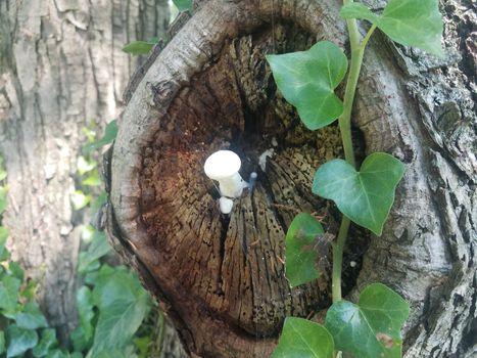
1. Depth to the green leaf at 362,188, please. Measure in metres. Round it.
0.44m
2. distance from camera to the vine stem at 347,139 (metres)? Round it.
0.46m
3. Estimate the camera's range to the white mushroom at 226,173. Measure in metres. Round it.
0.48m
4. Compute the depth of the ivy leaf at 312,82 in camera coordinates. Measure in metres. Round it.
0.44m
